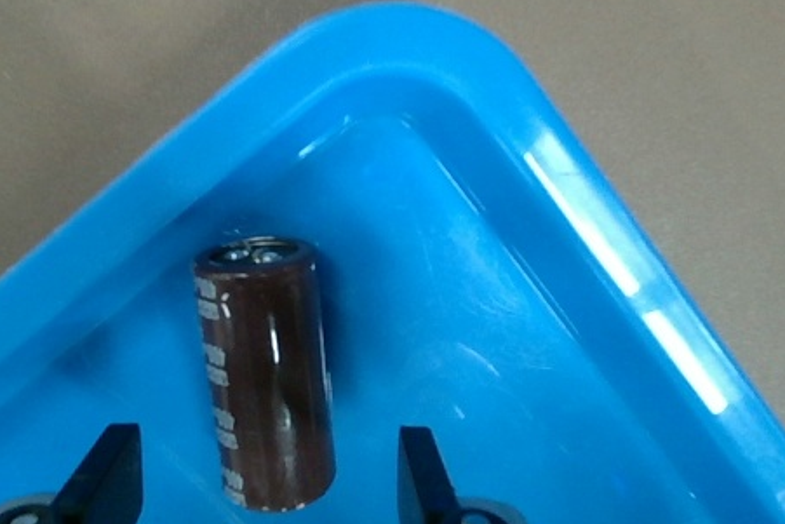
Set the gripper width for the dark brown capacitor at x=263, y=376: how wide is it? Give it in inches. 1.1 inches
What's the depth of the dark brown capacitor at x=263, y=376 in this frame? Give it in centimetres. Somewhere near 15.2 centimetres.
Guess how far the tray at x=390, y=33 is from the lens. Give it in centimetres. It's about 13.2 centimetres away.
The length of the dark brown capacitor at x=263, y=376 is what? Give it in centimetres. I'd say 6.5 centimetres.
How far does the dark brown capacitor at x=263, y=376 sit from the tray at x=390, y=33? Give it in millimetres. Roughly 79 millimetres.
